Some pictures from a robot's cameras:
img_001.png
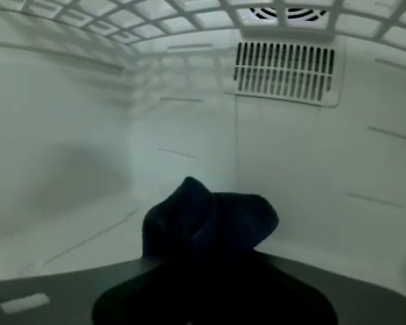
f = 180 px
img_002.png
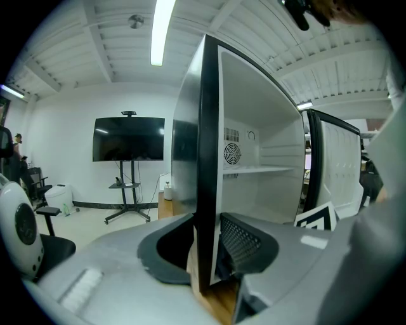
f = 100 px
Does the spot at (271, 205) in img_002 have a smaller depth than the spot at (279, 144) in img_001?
no
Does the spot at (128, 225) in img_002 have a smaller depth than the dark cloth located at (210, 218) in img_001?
no
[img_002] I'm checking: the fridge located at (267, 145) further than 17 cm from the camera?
yes
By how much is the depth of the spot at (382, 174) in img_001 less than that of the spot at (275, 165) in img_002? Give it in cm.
25.2 cm
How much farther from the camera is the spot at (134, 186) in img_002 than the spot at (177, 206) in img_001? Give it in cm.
118.6 cm
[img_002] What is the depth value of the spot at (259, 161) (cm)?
43.2 cm
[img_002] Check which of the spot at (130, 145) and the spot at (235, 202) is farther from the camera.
the spot at (130, 145)
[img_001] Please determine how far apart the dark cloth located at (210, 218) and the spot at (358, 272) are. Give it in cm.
16.5 cm
